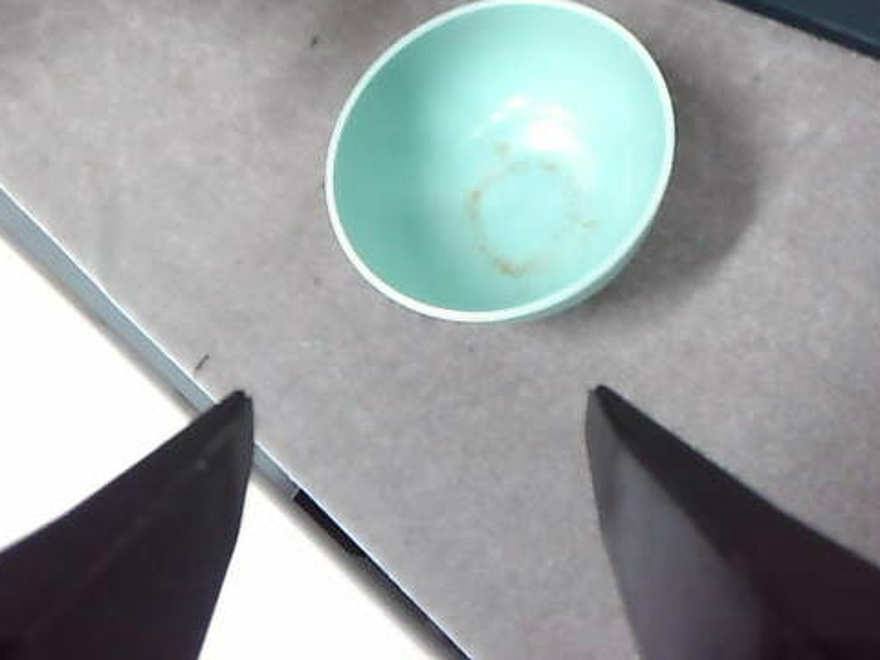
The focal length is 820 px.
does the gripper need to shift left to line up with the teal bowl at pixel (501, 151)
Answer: no
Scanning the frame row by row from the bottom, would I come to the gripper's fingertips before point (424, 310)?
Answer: yes
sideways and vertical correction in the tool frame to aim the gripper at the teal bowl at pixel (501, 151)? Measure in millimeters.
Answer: right 34 mm, then down 24 mm
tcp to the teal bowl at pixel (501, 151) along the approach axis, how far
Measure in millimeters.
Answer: 217 mm
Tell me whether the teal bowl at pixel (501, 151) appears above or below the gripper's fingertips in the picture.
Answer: above
